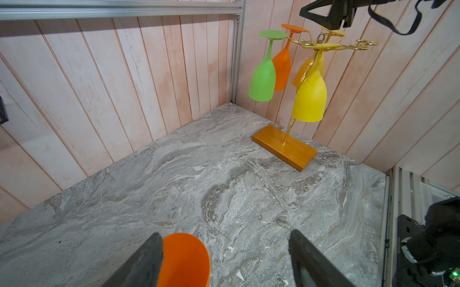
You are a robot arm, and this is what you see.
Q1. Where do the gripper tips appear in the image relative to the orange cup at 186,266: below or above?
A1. Above.

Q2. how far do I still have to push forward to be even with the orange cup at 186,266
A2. 0.080 m.

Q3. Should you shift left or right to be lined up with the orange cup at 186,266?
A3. Left.

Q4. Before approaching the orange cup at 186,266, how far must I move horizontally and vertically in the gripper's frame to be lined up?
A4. 0.057 m to the left, 0.169 m down.

